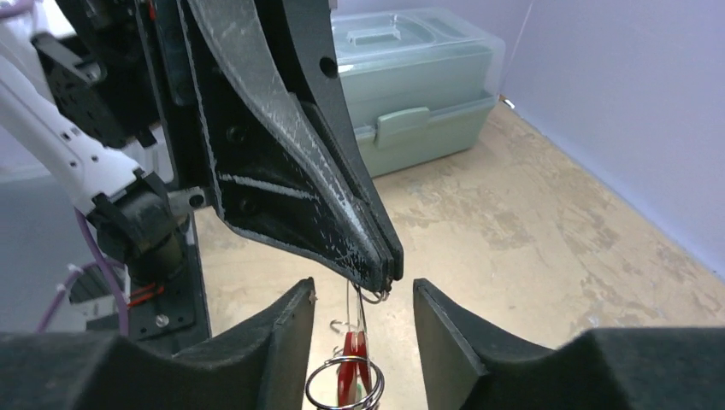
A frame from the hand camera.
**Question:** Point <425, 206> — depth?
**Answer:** Close to 61.6cm.

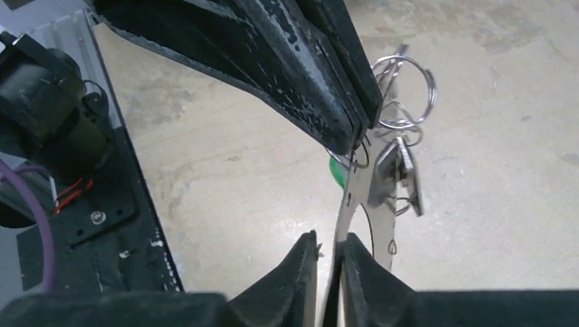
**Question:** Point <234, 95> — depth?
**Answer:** Close to 49.8cm.

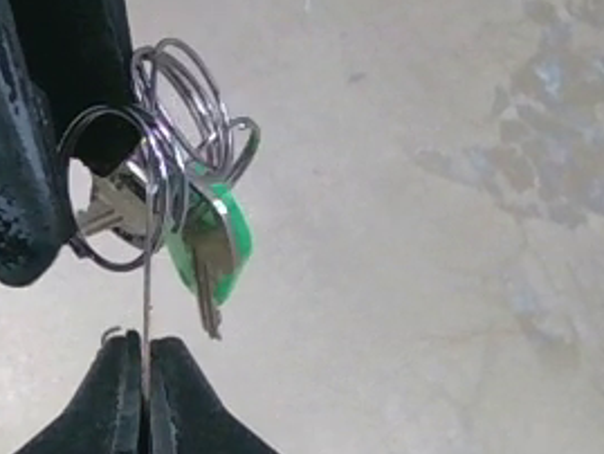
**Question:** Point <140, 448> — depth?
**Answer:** Close to 9.2cm.

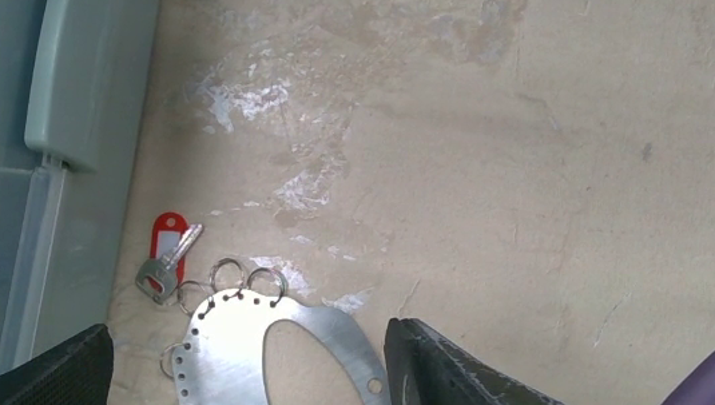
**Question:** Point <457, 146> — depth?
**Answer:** Close to 35.1cm.

